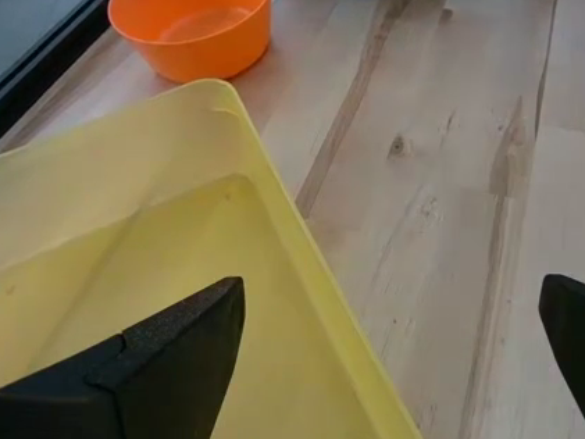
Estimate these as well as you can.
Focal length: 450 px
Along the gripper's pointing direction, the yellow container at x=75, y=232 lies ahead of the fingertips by 15 cm.
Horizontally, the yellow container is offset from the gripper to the left.
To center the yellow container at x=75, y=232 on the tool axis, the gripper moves 18 cm to the left and 5 cm down.
